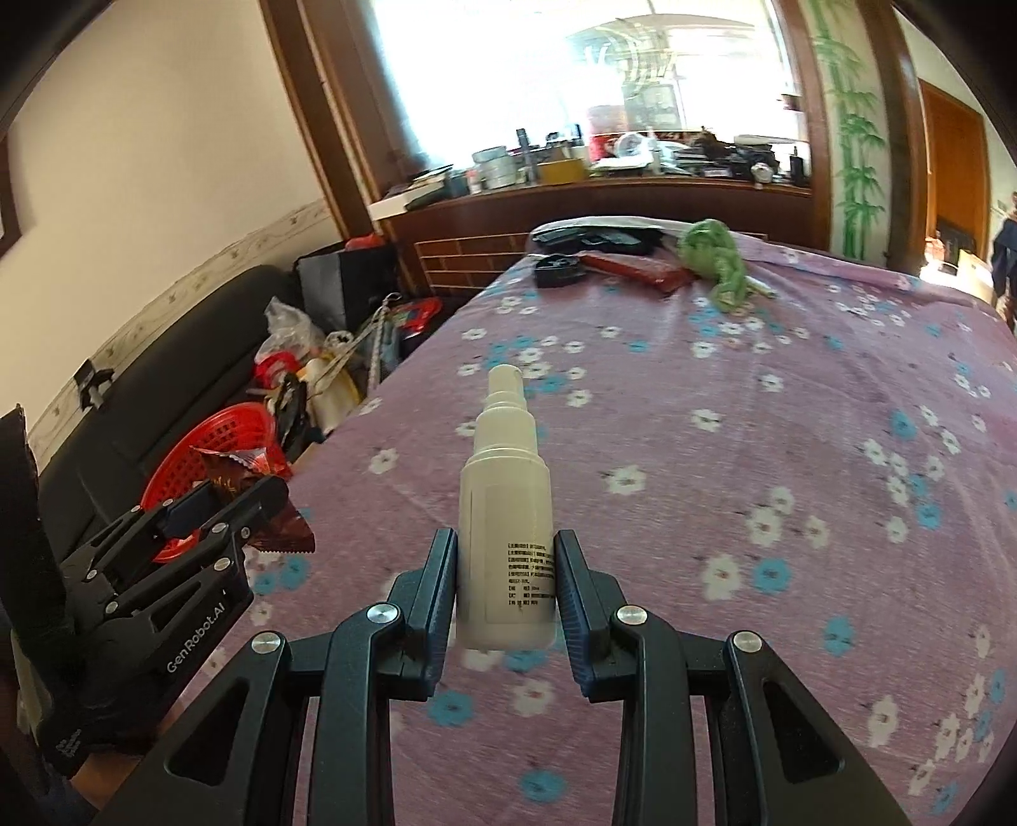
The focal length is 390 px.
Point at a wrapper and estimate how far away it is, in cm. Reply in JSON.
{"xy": [248, 474], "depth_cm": 16.2}
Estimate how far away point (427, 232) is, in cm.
102.6
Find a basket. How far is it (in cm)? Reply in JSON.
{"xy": [210, 439], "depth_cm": 37.8}
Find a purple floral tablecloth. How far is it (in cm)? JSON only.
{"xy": [763, 413], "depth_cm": 23.8}
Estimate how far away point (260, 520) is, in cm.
15.1
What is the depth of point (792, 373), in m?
0.257
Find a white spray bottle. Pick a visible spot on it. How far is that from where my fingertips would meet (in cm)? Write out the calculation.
Where the fingertips would meet: pixel (505, 546), depth ~ 12.9 cm
White spray bottle: pixel (506, 528), depth ~ 10.4 cm
Forward = object depth - fingertip depth = 10.4 - 12.9 = -2.5 cm
Right of the fingertips ~ 0.0 cm
Down from the fingertips ~ -1.2 cm
Straight-line distance = sqrt(forward**2 + right**2 + down**2) = sqrt((-2.5)**2 + 0.0**2 + (-1.2)**2) = 2.8 cm
